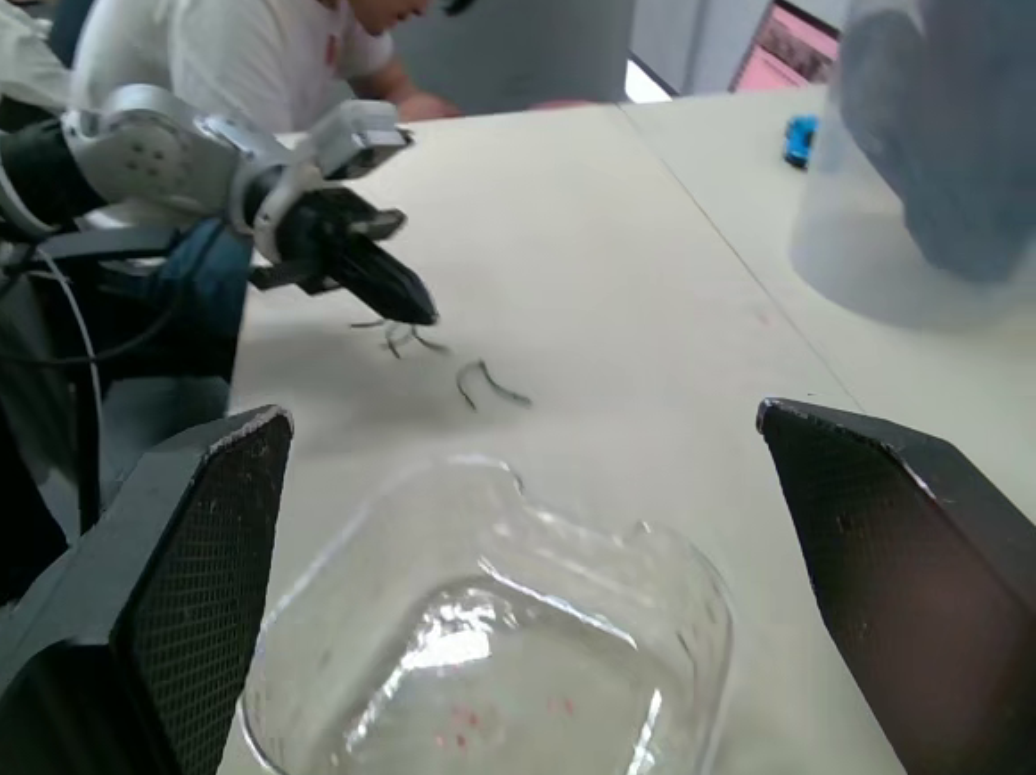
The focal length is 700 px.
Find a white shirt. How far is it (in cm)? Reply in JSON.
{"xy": [213, 20], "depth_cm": 81.6}
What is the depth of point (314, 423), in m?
0.44
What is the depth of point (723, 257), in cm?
56.0
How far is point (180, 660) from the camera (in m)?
0.06
